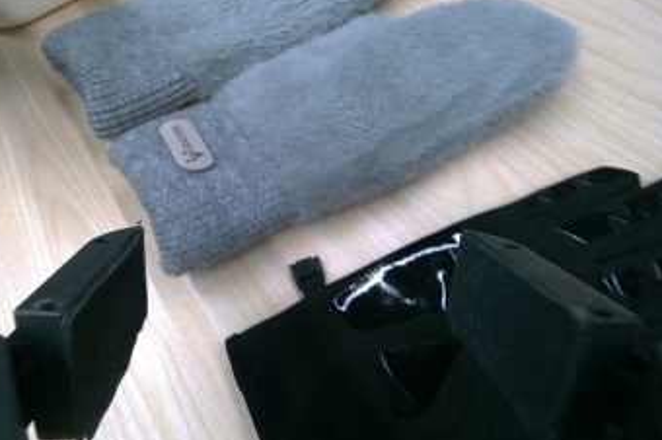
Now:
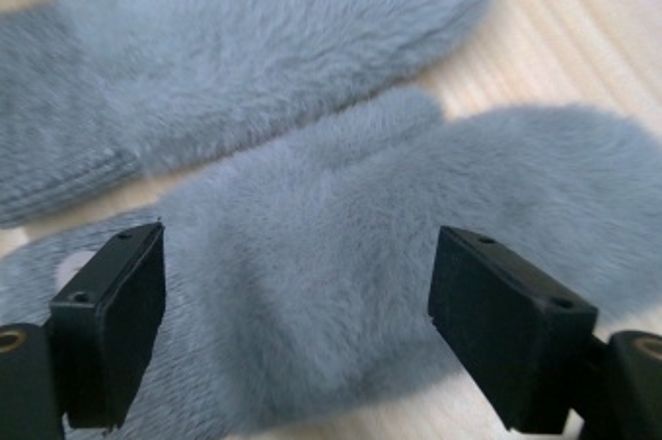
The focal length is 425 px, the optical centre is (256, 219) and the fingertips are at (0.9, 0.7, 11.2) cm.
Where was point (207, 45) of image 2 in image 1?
[232, 5]
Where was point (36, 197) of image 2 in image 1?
[132, 107]
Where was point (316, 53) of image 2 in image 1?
[302, 0]
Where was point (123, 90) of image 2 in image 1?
[180, 40]
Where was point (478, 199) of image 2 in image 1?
[422, 45]
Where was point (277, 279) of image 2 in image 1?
[304, 105]
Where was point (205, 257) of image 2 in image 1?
[255, 109]
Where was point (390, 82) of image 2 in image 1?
[355, 13]
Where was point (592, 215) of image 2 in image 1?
[496, 41]
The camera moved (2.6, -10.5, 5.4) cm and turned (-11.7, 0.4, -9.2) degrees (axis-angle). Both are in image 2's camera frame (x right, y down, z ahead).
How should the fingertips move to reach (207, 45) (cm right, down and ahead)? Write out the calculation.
Same point in image 1: (232, 5)
Lens distortion: small
Corrected for the turn = (232, 5) rotated by (11.7, -0.4, 9.2) degrees = (272, -119)
Disparity in y = -119 - 45 = -164 px
Pixels from centre = -119 - 219 = -338 px
Depth = (focal length × move down - pixels from centre × move ahead) / disparity = (425 × (-10.5) - (-338) × 5.4) / (-164) = (-4462.5 - (-1825.2)) / (-164) = -2637.3 / (-164) = 16.1 cm
Right of the camera = (x - centre x) × depth / focal length = (207 - 256) × 16.1 / 425 = -1.9 cm
Down from the camera = (y - centre y) × depth / focal length = (45 - 219) × 16.1 / 425 = -6.6 cm
Offset = (right, down, depth) - fingertips = (-1.9, -6.6, 16.1) - (0.9, 0.7, 11.2) = (-2.8, -7.3, 4.9) cm
Is that point where the fingertips would close? no
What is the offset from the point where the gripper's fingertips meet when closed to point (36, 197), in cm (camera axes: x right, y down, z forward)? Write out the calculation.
Same point in image 1: (132, 107)
Lens distortion: small
Corrected for the turn = (132, 107) rotated by (11.7, -0.4, 9.2) degrees = (147, -14)
Disparity in y = -14 - 197 = -211 px
Pixels from centre = -14 - 219 = -233 px
Depth = (focal length × move down - pixels from centre × move ahead) / disparity = (425 × (-10.5) - (-233) × 5.4) / (-211) = (-4462.5 - (-1258.2)) / (-211) = -3204.3 / (-211) = 15.2 cm
Right of the camera = (x - centre x) × depth / focal length = (36 - 256) × 15.2 / 425 = -7.9 cm
Down from the camera = (y - centre y) × depth / focal length = (197 - 219) × 15.2 / 425 = -0.8 cm
Offset = (right, down, depth) - fingertips = (-7.9, -0.8, 15.2) - (0.9, 0.7, 11.2) = (-8.8, -1.5, 4.0) cm
Is that point where the fingertips would close? no
